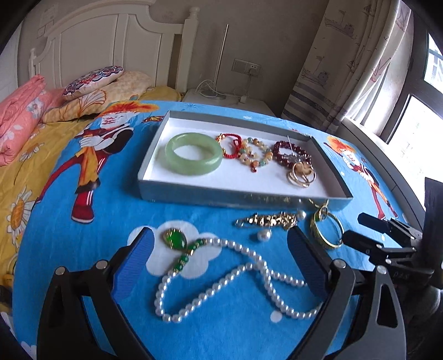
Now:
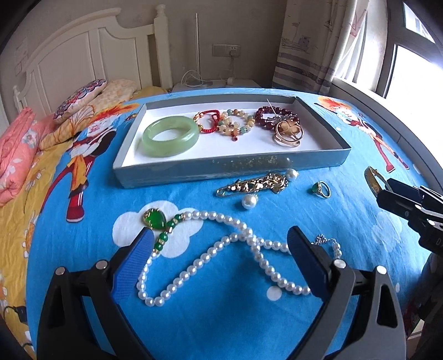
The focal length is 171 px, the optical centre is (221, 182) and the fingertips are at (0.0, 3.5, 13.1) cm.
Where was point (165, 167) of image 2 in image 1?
[189, 188]
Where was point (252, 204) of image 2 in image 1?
[267, 238]
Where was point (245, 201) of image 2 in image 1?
[261, 234]
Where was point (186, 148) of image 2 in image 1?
[209, 171]
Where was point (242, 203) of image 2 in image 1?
[257, 236]
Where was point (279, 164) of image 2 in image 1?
[291, 204]
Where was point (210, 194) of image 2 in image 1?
[230, 223]
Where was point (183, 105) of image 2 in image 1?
[206, 121]
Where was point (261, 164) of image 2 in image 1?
[276, 201]
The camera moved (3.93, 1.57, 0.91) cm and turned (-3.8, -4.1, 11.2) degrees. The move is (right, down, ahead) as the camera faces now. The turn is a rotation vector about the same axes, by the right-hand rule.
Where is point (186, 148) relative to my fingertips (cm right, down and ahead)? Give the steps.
In image 1: (209, 171)
Lens distortion: small
Without the rotation = (209, 171) rotated by (3.8, 4.1, -11.2) degrees = (218, 161)
Disparity in x = 218 - 186 = 32 px
Pixels from centre = 218 - 221 = -3 px
Depth = (focal length * move right - pixels from centre * move ahead) / disparity = (171 * 3.93 - (-3) * 0.91) / 32 = (672.03 - (-2.73)) / 32 = 674.76 / 32 = 21.1 cm
Right of the camera ~ -4.3 cm
Down from the camera ~ -4.4 cm
Offset = (right, down, depth) - fingertips = (-4.3, -4.4, 21.1) - (0.0, 3.5, 13.1) = (-4.3, -7.9, 8.0) cm
If I closed now, would that point be between the fingertips? no
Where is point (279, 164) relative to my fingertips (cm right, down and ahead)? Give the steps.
In image 1: (291, 204)
Lens distortion: too large to triangulate
Estimated depth ~ 17.8 cm
Right of the camera ~ 6.3 cm
Down from the camera ~ -1.9 cm
Offset = (right, down, depth) - fingertips = (6.3, -1.9, 17.8) - (0.0, 3.5, 13.1) = (6.3, -5.4, 4.7) cm
If I closed now, would that point be between the fingertips? no
